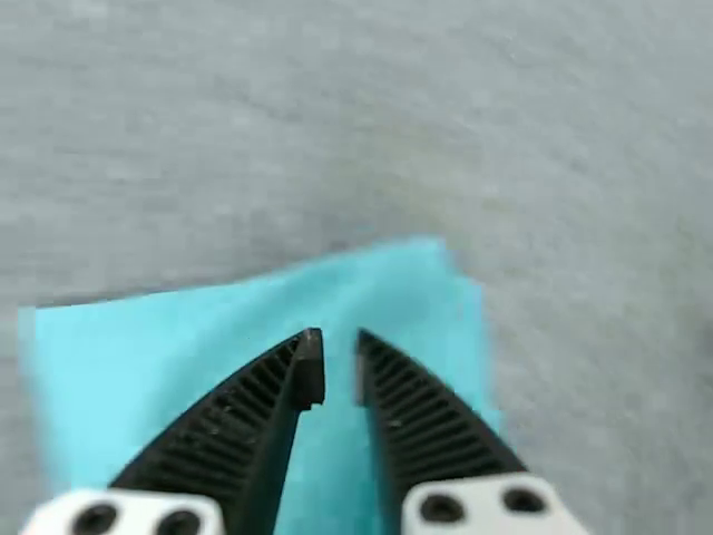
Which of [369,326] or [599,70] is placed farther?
[599,70]

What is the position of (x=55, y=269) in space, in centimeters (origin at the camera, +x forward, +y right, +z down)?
(19.3, -10.9, 0.3)

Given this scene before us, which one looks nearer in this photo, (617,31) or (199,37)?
(199,37)

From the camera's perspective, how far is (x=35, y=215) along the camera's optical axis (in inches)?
7.70

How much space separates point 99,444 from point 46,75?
150 millimetres

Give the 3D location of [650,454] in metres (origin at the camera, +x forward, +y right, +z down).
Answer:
(0.250, 0.152, 0.095)

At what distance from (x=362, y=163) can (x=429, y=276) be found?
6.3 centimetres

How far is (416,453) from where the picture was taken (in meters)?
0.086

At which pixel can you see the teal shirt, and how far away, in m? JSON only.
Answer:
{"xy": [145, 347], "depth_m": 0.194}

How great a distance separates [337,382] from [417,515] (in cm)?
13.5

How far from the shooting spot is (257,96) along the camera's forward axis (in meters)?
0.235

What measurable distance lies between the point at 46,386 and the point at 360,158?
160mm

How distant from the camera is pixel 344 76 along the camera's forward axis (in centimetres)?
25.2

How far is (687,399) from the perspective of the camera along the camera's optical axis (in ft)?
0.873

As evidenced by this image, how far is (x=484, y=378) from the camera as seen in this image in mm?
231

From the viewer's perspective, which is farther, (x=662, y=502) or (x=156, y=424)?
(x=662, y=502)

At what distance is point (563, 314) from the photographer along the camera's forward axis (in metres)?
0.256

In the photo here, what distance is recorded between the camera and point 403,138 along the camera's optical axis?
25.3 cm
